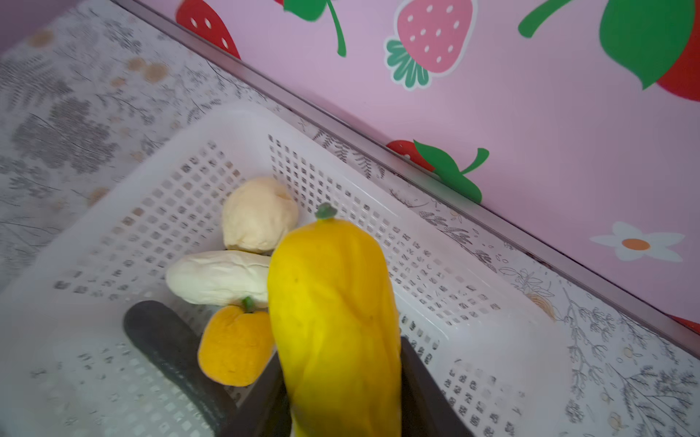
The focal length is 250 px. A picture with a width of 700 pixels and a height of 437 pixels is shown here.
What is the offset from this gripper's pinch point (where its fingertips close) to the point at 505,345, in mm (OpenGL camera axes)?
(124, -46, -94)

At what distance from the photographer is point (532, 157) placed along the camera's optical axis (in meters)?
0.247

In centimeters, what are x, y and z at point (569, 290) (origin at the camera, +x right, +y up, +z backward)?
(26.1, -8.6, -28.6)

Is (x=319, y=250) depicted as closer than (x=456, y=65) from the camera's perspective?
Yes

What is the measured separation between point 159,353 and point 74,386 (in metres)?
0.052

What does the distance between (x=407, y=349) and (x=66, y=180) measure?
0.467m

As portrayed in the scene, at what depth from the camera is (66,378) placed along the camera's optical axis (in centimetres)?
18.1

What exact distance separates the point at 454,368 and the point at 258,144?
288mm

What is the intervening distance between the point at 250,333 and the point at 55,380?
0.132m

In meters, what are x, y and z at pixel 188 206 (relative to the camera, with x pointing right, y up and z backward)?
(-0.159, 0.006, -0.248)

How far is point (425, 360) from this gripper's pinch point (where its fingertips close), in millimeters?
207

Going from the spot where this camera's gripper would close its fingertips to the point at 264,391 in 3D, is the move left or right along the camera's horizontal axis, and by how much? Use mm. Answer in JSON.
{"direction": "left", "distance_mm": 21}

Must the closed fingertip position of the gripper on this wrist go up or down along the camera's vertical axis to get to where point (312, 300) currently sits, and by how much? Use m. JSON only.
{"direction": "up", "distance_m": 0.028}

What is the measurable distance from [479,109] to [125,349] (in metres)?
0.400

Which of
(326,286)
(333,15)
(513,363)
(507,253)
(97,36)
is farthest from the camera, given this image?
(97,36)

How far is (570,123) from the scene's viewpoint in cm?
20.6

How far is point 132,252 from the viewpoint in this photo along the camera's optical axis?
0.742 feet

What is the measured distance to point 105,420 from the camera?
17.7 centimetres

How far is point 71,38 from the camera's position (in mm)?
410

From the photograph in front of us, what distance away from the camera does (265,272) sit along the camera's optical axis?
0.779ft

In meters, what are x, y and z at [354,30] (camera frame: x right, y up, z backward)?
(0.008, 0.179, -0.258)

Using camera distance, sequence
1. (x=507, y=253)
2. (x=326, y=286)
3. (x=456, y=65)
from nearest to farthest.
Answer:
(x=326, y=286) < (x=456, y=65) < (x=507, y=253)

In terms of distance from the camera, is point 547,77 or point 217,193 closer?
point 547,77

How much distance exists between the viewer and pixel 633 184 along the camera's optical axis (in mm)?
212

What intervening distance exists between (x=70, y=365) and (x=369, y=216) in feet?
0.855

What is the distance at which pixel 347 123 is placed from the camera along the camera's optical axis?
1.228 feet

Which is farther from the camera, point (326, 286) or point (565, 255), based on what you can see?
point (565, 255)
